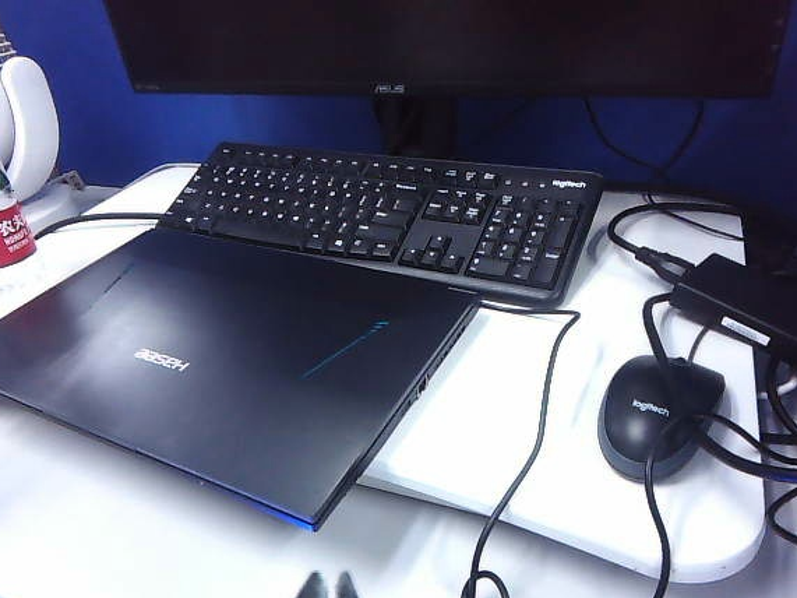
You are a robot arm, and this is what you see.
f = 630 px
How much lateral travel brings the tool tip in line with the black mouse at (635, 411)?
Estimate: 14.6 centimeters to the right.
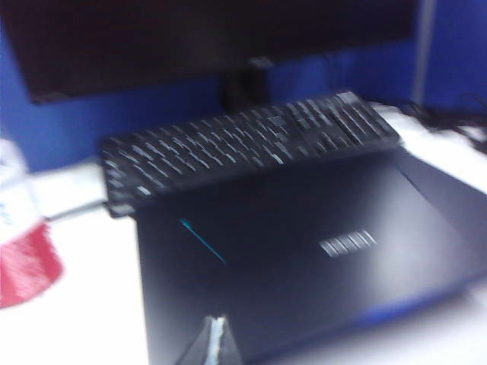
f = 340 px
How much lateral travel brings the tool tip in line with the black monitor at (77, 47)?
Estimate: 19.9 centimeters to the left.
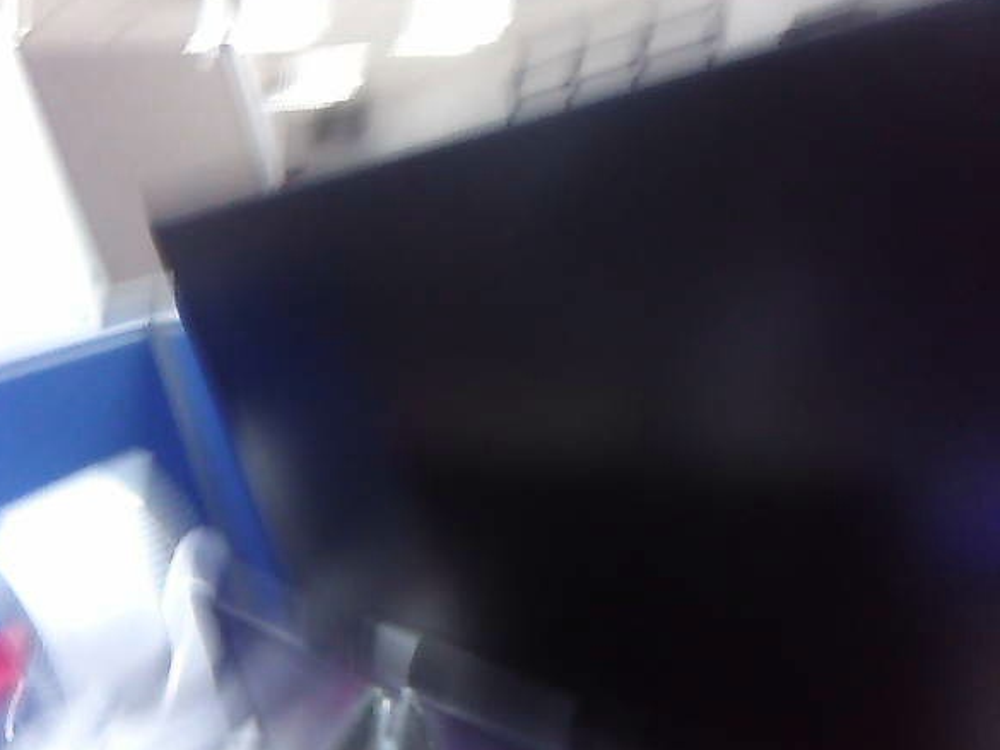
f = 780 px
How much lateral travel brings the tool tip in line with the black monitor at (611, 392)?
Estimate: 6.9 centimeters to the right.
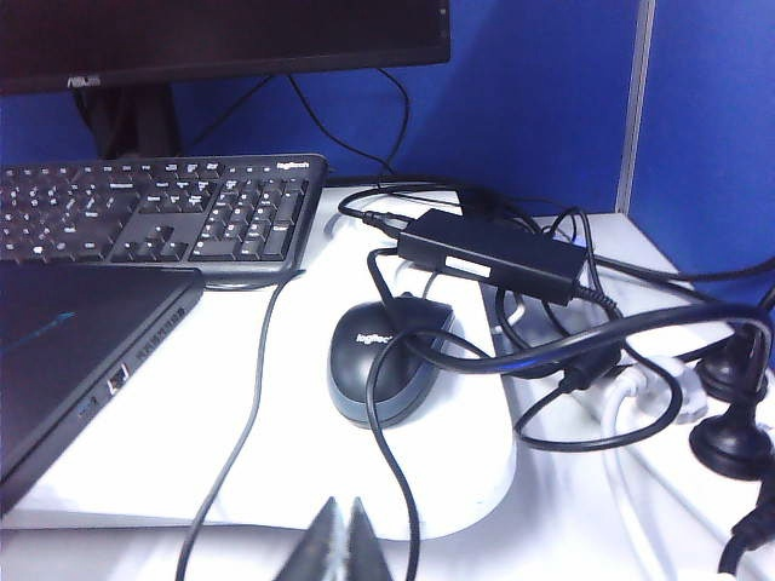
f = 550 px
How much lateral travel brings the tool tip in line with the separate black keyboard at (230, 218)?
Estimate: 13.2 centimeters to the left.
